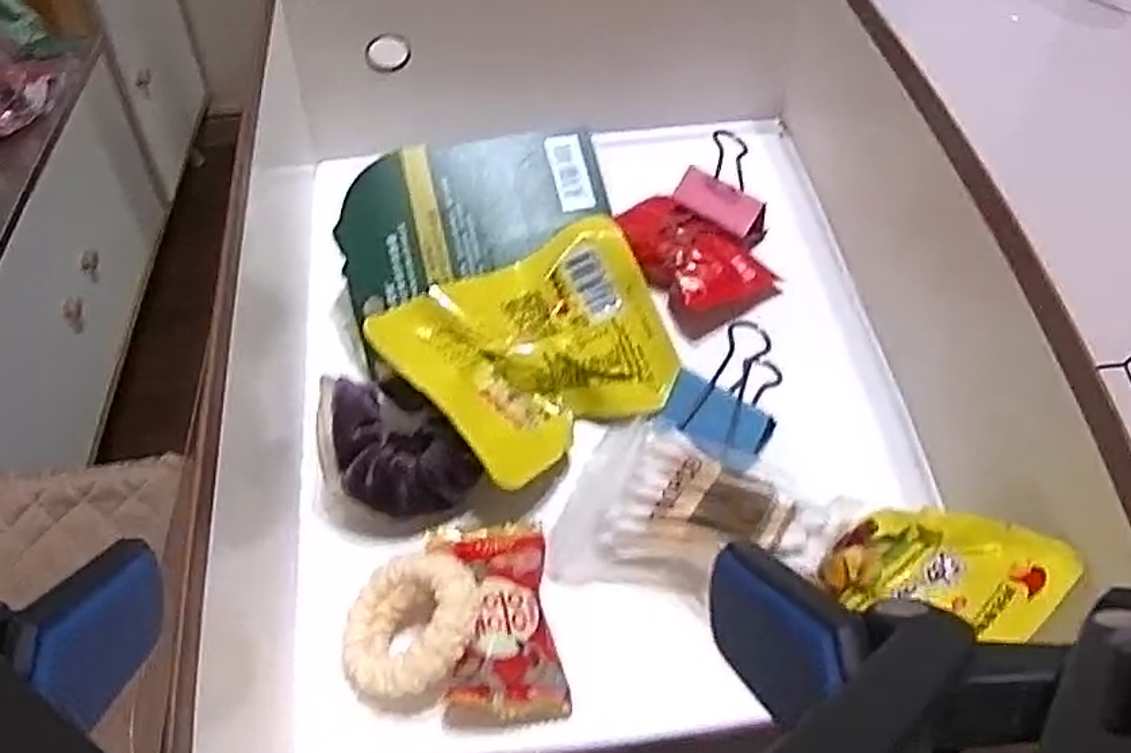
> If objects in the photo were listed from top to bottom, which of the purple scrunchie at column 401, row 461 or the green packet at column 424, row 216 would come later?
the purple scrunchie
> If y grows downward from the top of the photo, does the green packet at column 424, row 216 have a bigger y than the yellow packet at column 513, row 350?
no
